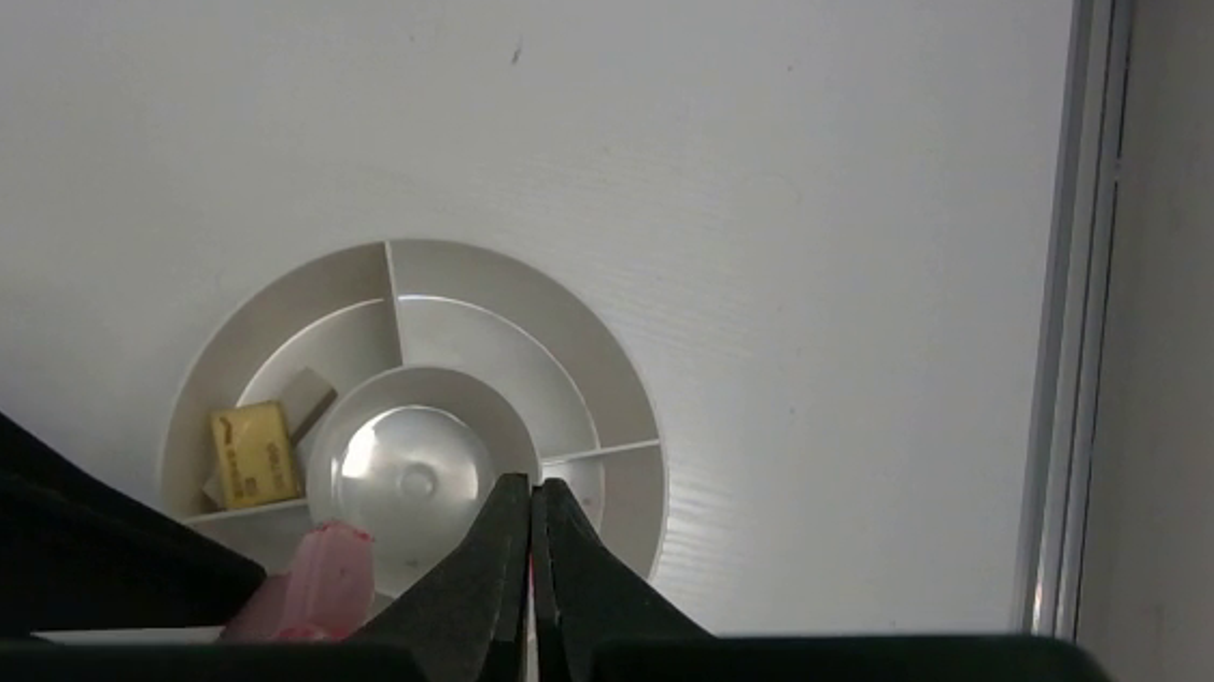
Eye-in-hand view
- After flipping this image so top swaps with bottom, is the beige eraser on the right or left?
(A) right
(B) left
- (B)
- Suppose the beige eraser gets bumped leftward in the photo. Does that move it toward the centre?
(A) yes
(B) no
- (B)
